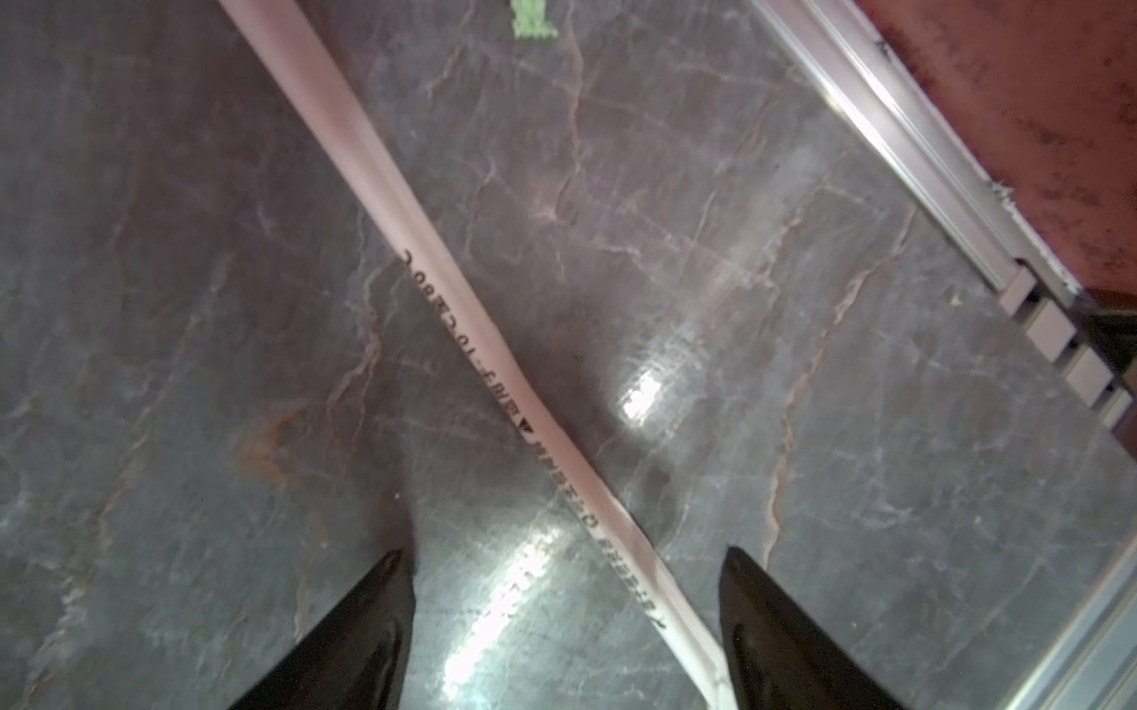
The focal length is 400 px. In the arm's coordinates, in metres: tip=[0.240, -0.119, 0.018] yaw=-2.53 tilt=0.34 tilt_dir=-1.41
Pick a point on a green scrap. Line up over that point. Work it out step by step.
Green scrap: pixel (530, 25)
Going straight down, the gripper lands at: (558, 550)
Gap right in the picture: about -0.007 m
Gap up in the picture: about 0.116 m
Picture right, in the arm's axes = (cos(yaw), sin(yaw)) = (cos(-2.53), sin(-2.53)) = (-0.819, -0.574)
Picture up, in the arm's axes = (-sin(yaw), cos(yaw)) = (0.574, -0.819)
Move = gap right * picture right + gap up * picture up = -0.007 * (-0.819, -0.574) + 0.116 * (0.574, -0.819) = (0.072, -0.091) m
Target = tip + move = (0.240, -0.119) + (0.072, -0.091) = (0.312, -0.210) m
Distance to move = sqrt(0.072^2 + (-0.091)^2) = 0.116 m
Lined up before the move (within 0.02 m)? 0.116 >= 0.02, so no
